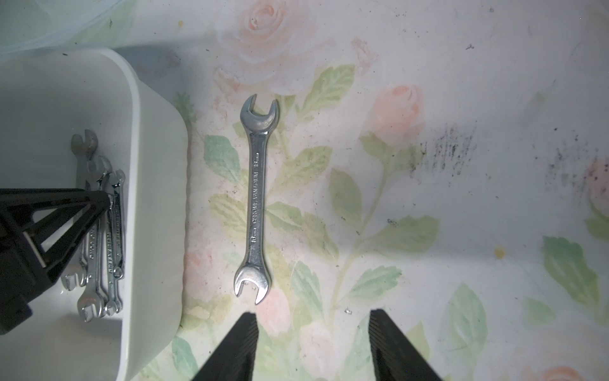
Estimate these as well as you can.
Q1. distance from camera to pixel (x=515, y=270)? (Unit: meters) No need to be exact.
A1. 0.16 meters

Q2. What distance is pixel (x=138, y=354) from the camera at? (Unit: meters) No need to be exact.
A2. 0.14 meters

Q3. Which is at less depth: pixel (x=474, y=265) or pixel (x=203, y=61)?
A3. pixel (x=474, y=265)

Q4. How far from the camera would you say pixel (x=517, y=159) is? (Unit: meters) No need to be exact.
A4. 0.17 meters

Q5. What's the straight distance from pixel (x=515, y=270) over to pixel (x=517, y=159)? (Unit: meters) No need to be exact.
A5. 0.08 meters

